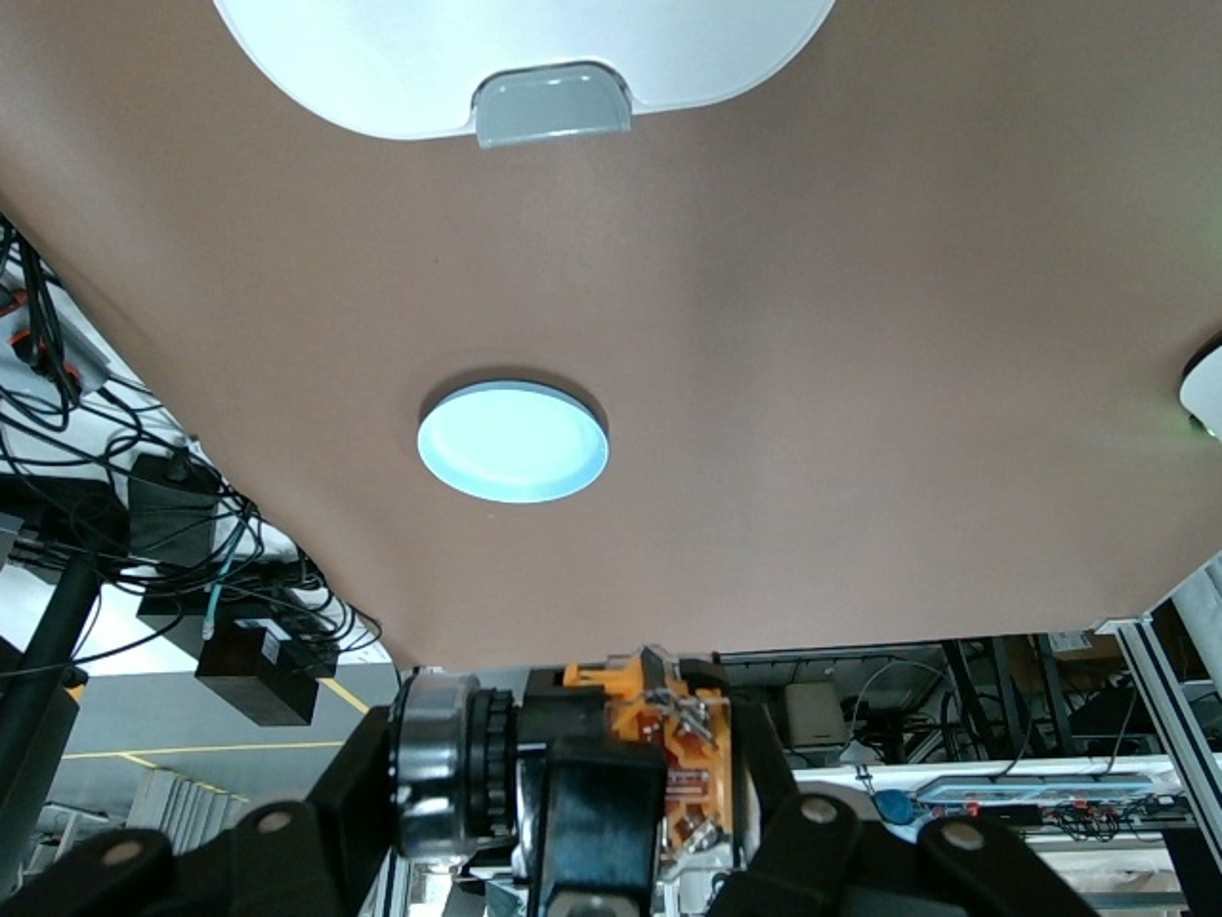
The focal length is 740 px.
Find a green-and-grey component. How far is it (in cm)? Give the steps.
Pixel: (575, 100)
Edge pixels: (476, 113), (626, 94)
Size in pixels = sqrt((626 - 476)^2 + (113 - 94)^2) = 151 px
Real size: about 6.3 cm
Depth = focal length * real size / size in pixels = 740 * 6.3 / 151 = 30.9 cm
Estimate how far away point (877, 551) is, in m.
0.959
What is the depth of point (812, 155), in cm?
49.5
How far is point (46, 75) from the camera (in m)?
0.441
